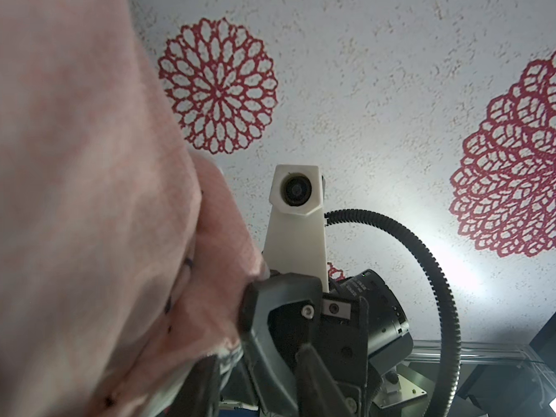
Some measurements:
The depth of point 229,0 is 35.2 centimeters.
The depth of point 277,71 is 39.4 centimeters.
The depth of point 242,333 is 10.1 centimeters.
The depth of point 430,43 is 39.3 centimeters.
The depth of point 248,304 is 10.5 centimeters.
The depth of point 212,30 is 36.5 centimeters.
